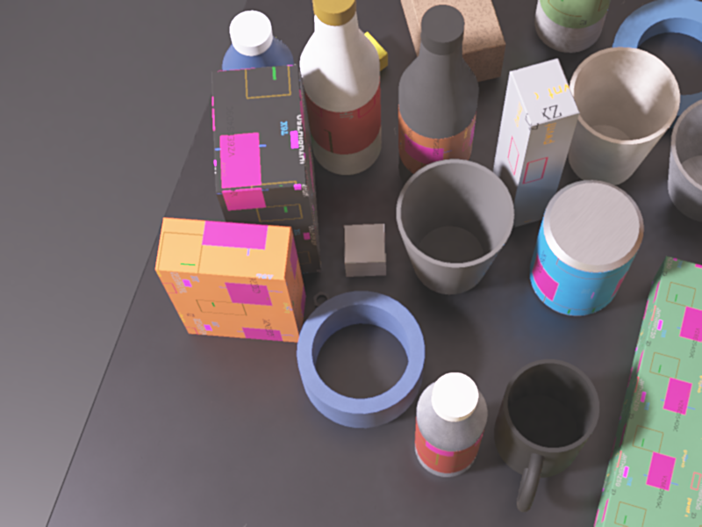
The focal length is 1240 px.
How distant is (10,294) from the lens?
6.231ft

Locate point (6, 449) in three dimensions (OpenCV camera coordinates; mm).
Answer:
(-506, 272, 1814)

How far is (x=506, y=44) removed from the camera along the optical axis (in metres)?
1.097

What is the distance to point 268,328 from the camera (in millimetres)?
977

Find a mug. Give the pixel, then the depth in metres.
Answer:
(545, 420), 0.973 metres

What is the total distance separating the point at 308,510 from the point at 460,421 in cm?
18.2

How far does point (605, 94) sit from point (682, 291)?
0.181 meters

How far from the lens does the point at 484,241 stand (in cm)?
101.4

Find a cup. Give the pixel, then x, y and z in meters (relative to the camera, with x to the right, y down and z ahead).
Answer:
[620,111], at (0.227, -0.127, 1.039)

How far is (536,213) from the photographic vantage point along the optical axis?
1.020 metres

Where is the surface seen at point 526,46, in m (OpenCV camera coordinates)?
(0.155, -0.192, 1.096)

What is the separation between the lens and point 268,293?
2.945 ft

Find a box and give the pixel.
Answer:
[266, 155]

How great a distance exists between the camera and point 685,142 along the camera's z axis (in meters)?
1.020

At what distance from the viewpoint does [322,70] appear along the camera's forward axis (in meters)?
0.913

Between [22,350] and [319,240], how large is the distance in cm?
96.5

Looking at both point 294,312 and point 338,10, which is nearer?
point 338,10

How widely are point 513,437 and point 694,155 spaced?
32.0 centimetres

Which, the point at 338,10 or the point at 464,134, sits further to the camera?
the point at 464,134

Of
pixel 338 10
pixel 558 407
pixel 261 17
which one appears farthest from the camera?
pixel 558 407
